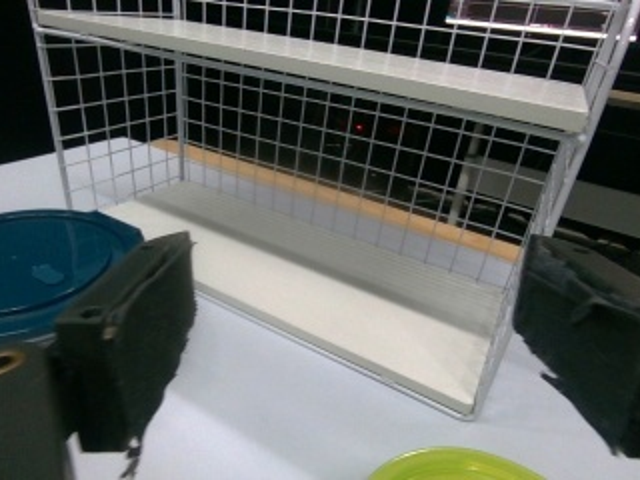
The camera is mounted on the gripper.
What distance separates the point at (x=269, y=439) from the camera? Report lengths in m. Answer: 0.255 meters
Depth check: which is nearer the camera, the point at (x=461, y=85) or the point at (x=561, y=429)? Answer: the point at (x=461, y=85)
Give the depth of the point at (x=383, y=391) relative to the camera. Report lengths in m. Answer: 0.298 meters
